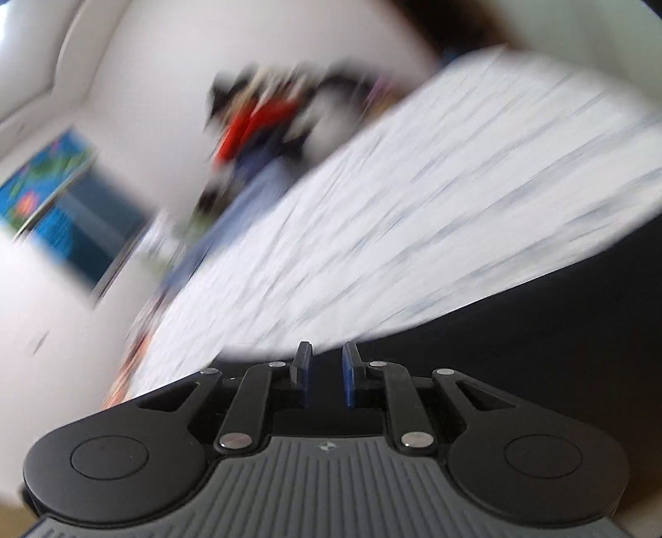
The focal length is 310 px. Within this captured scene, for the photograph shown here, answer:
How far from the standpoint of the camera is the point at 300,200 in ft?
2.070

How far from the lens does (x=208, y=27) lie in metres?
1.785

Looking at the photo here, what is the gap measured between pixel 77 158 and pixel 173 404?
3.574 m

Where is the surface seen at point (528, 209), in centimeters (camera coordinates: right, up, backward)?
(14.7, 5.3, -19.1)

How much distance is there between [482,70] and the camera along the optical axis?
0.375 m

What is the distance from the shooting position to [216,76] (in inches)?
83.78

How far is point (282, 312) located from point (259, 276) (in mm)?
168

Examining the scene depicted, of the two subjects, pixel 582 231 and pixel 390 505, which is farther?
pixel 582 231

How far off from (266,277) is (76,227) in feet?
8.881

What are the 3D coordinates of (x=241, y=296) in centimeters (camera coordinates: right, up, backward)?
(-16.0, -2.7, -54.7)

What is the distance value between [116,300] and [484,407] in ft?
8.898

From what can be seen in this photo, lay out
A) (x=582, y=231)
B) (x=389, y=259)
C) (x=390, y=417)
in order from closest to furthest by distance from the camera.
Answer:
(x=390, y=417), (x=582, y=231), (x=389, y=259)

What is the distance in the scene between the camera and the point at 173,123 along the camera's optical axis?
8.113 ft

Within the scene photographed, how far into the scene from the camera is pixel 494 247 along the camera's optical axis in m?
0.201

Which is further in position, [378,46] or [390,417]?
[378,46]

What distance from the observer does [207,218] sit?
2.756 m

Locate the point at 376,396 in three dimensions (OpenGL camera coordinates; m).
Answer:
(0.014, -0.035, -0.088)

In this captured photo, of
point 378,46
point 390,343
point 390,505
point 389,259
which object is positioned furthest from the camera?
point 378,46

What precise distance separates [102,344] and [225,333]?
6.985ft

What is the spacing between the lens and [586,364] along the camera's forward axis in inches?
4.25

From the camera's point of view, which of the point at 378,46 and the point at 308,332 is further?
the point at 378,46

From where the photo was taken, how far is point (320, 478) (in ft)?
0.160

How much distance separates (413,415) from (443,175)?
293mm
